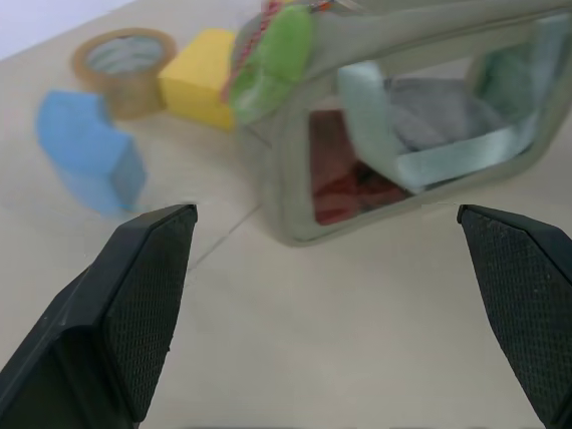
Prompt: If you covered the right half of this photo with your hand, would most of the tape roll still be visible?
Response: yes

Prompt: If the camera were centred on the tape roll and should pan to centre the green plush keychain, which pan direction would be an error, right or left?
Response: left

Prompt: Which fits the blank to make this true, closer to or farther from: 'the green plush keychain is ___ the camera than the yellow block @ (194,78)'?
Response: closer to

Prompt: Of the blue block @ (95,158) or the green plush keychain, which would a left-moving sweep hit last?
Response: the blue block

Prompt: Turn the image a quarter turn counterclockwise. Which of the blue block @ (95,158) or the yellow block @ (194,78) would then be further right?
Response: the blue block

Prompt: Would the yellow block @ (194,78) mostly fit inside a crop of the image's left half?
Response: yes

